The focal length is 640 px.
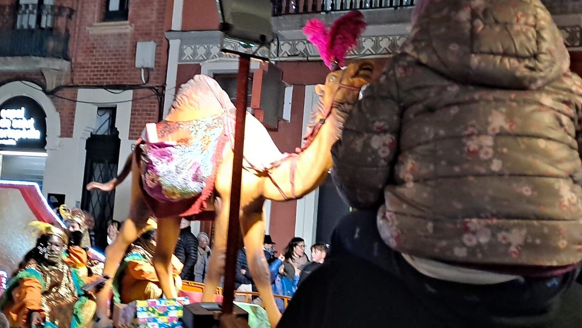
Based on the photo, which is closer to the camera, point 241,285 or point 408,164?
point 408,164

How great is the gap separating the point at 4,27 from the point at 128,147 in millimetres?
3713

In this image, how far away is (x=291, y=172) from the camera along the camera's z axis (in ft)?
13.8

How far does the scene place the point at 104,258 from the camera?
5.81m

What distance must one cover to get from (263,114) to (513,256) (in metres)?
3.08

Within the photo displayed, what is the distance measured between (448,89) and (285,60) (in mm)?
8941

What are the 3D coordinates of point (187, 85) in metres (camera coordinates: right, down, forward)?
(-0.81, -0.61, 4.92)

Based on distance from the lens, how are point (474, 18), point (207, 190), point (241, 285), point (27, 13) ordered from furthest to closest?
point (27, 13), point (241, 285), point (207, 190), point (474, 18)

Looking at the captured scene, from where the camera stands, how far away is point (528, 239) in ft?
4.31

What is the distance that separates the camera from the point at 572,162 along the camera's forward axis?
4.56 ft

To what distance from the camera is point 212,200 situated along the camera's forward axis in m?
4.60

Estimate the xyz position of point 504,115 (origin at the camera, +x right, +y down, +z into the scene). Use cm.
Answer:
(43, -10, 136)

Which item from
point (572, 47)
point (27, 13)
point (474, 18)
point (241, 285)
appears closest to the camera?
point (474, 18)

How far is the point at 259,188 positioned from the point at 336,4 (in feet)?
20.8

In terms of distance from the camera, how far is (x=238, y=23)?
322 cm

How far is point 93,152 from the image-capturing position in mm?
11272

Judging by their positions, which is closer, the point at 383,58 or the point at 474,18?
the point at 474,18

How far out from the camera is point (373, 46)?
375 inches

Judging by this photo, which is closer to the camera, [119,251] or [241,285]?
[119,251]

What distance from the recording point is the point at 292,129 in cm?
997

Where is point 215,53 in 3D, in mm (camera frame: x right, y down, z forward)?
(-1261, -1833, 10579)

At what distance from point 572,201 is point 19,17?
41.0ft

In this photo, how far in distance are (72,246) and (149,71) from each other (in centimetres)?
619
